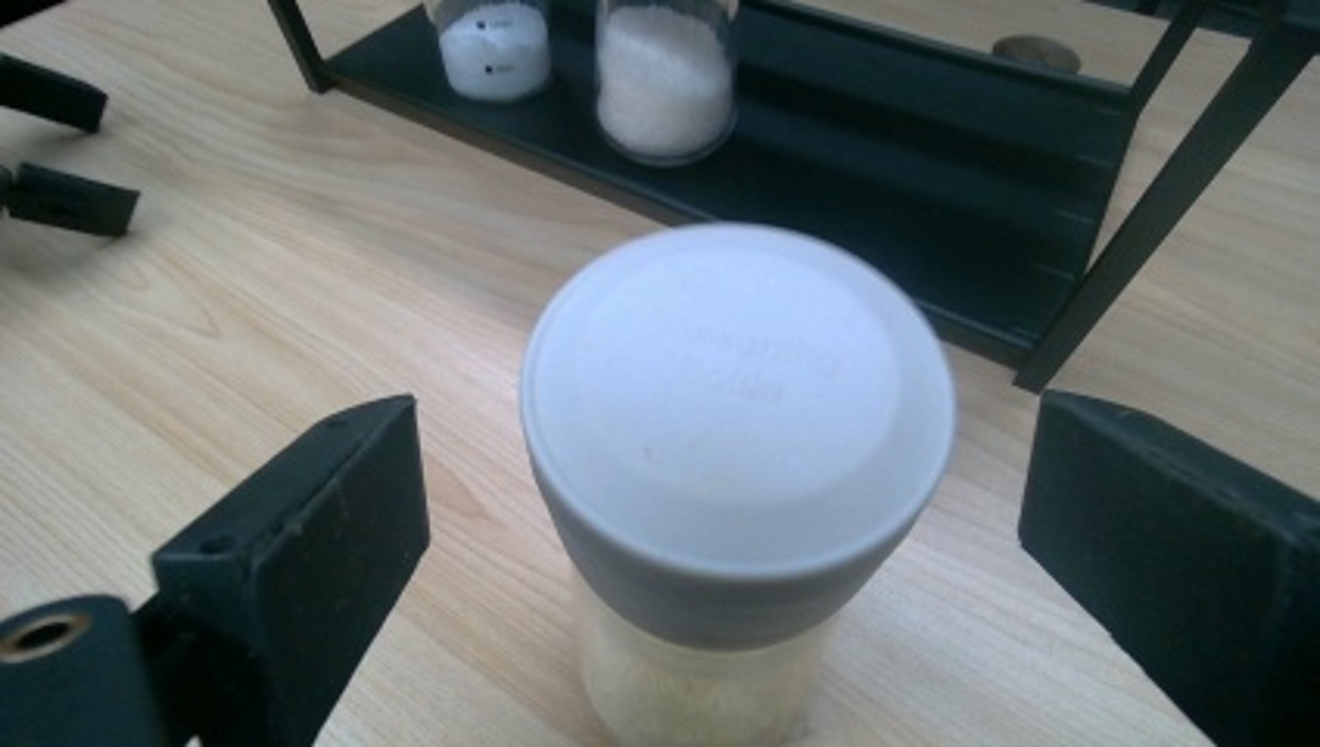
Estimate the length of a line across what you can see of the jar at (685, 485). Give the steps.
Actual size ≈ 4.5 cm
Edge pixels: (540, 485), (935, 485)
Size in pixels = 935 − 540 = 395 px
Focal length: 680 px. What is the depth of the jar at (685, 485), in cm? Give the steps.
Depth = focal length × actual size ÷ size in pixels = 680 × 4.5 ÷ 395 = 7.7 cm
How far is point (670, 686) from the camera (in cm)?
12.4
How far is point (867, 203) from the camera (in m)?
0.286
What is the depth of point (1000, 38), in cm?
39.3
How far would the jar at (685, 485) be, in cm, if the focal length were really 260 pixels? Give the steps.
Depth = focal length × actual size ÷ size in pixels = 260 × 4.5 ÷ 395 = 3.0 cm
